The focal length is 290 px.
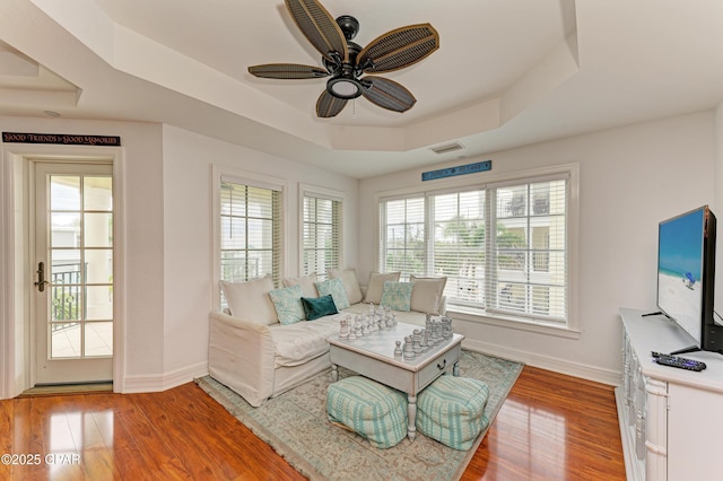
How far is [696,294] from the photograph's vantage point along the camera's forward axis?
1.53m

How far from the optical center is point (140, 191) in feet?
8.75

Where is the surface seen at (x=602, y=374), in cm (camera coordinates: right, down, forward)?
(235, 130, 278)

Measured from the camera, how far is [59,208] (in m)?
2.75

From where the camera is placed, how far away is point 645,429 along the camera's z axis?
4.81 feet

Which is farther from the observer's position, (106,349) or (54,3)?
(106,349)

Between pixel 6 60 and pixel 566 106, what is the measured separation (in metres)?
4.33

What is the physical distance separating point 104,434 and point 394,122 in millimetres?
3764

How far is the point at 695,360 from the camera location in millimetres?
1410

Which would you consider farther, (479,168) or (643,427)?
(479,168)

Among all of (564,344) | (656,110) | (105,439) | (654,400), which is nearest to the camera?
(654,400)

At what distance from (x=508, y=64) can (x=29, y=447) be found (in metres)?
4.36

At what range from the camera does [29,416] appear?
7.31 feet

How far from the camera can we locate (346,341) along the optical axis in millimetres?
2486

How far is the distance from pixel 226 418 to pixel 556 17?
3.60 m

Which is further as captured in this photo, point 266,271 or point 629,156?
point 266,271

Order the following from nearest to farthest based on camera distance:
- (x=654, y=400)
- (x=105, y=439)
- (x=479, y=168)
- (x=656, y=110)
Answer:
(x=654, y=400) < (x=105, y=439) < (x=656, y=110) < (x=479, y=168)

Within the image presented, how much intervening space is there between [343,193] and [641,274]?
3714 millimetres

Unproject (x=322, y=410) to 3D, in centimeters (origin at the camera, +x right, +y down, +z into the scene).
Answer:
(-31, 137, 230)

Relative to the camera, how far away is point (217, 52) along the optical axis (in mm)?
2086

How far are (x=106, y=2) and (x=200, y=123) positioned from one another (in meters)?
1.09

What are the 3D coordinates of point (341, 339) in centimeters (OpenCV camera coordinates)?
(-18, 88, 254)

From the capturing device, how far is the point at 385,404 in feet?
6.23
